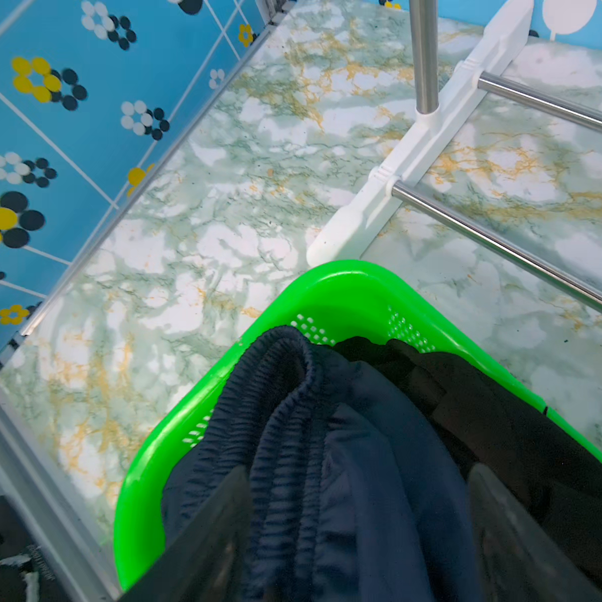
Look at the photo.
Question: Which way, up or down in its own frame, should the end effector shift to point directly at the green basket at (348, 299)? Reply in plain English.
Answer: To aim directly at the green basket at (348, 299), the end effector must shift, in its own frame, down.

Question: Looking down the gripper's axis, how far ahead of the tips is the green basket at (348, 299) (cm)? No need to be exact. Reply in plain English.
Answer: Counting only the direction the gripper points, the green basket at (348, 299) is ahead of the jaw tips by 19 cm.

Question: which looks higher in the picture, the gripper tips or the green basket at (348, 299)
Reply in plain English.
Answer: The green basket at (348, 299) is higher in the picture.

